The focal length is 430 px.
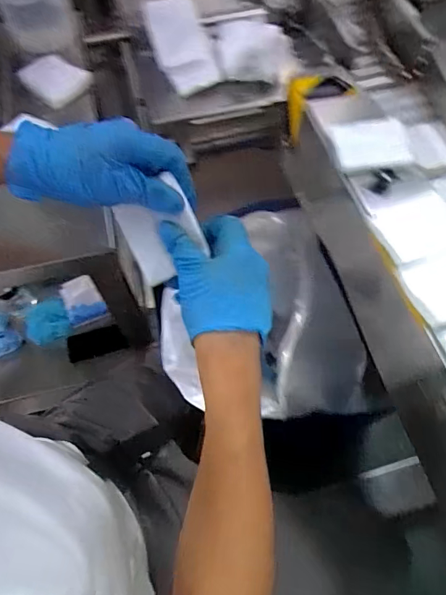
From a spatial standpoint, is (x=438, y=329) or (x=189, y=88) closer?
(x=438, y=329)

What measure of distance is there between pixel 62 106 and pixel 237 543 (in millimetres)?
591

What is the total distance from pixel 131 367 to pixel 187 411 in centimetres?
12.2

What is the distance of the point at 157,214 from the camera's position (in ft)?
1.29

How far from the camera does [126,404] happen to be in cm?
68.7

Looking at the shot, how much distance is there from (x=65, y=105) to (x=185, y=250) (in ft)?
1.21

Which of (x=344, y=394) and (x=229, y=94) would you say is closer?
(x=229, y=94)

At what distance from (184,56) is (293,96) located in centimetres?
16.2

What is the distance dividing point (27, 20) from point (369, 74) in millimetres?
511

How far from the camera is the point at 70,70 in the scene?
0.61 m

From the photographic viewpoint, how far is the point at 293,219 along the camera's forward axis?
83.1 centimetres

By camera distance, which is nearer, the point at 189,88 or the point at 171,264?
the point at 171,264

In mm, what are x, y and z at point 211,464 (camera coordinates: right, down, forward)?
(-9, 135, 351)

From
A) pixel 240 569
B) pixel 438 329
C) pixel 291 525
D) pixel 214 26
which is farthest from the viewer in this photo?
pixel 214 26

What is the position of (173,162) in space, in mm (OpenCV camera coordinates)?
(-44, -119, 381)

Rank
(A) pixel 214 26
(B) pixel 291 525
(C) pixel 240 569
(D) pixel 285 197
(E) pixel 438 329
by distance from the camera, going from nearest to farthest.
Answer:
(C) pixel 240 569 → (E) pixel 438 329 → (B) pixel 291 525 → (A) pixel 214 26 → (D) pixel 285 197

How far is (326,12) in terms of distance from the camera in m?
0.62

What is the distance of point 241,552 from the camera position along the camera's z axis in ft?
1.14

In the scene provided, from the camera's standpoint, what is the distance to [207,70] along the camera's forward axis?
61.0 centimetres

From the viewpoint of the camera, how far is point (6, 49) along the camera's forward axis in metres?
0.61

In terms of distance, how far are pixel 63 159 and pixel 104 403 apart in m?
0.42

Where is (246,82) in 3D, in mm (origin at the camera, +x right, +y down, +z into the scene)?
(34, -315, 631)

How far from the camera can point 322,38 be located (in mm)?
681
